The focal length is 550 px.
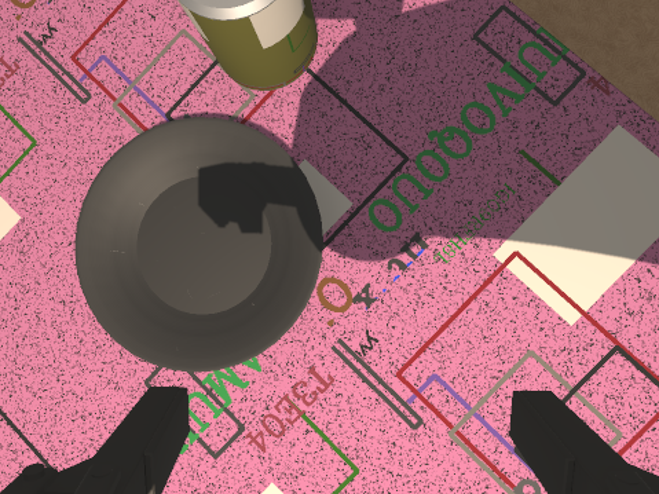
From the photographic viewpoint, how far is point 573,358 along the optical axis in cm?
36.2

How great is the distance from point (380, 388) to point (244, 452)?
0.104 meters

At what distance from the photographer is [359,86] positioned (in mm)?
389

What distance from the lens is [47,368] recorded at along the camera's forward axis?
38.9 centimetres

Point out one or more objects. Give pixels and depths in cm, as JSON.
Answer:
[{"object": "plate", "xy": [198, 244], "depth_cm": 38.4}]

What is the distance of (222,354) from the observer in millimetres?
363

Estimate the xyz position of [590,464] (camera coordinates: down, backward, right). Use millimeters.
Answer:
(51, -130, 61)

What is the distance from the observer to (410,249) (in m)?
0.376

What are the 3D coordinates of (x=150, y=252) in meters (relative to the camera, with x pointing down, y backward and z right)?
(0.004, -0.386, -0.128)

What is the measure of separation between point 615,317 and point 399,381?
0.146 meters

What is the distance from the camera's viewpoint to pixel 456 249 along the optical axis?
0.374 metres

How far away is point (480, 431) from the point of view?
1.189ft

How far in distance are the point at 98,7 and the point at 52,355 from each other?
0.263m

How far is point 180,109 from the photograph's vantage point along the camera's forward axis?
0.398 meters

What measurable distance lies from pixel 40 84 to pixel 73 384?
227 millimetres
